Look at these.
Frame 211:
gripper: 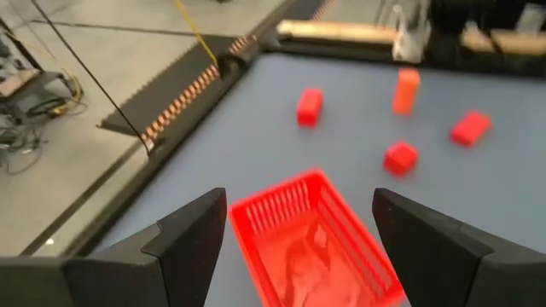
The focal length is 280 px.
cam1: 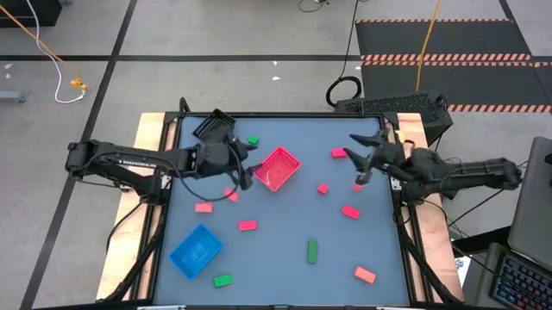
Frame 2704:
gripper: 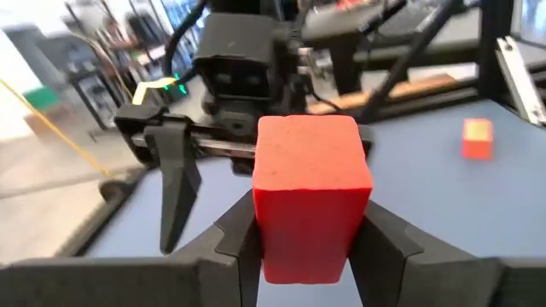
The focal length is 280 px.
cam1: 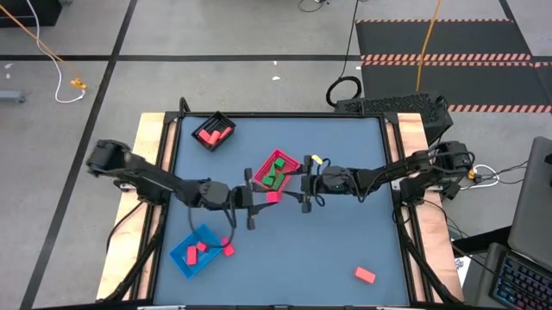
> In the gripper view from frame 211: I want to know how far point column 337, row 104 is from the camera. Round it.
47 cm.
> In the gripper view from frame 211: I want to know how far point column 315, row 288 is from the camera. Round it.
28 cm.
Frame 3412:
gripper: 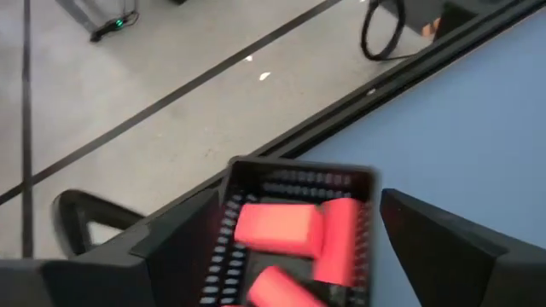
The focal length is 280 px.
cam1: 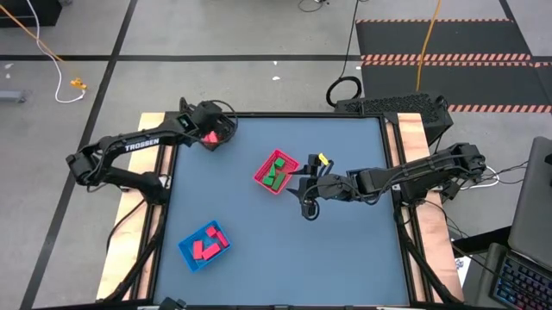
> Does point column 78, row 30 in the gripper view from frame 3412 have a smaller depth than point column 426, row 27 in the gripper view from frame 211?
No.
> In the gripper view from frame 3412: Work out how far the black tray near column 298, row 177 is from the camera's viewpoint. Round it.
21 cm.
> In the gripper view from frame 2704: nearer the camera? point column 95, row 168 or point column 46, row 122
Point column 46, row 122.
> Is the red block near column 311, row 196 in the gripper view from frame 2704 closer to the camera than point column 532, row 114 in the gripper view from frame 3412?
Yes.
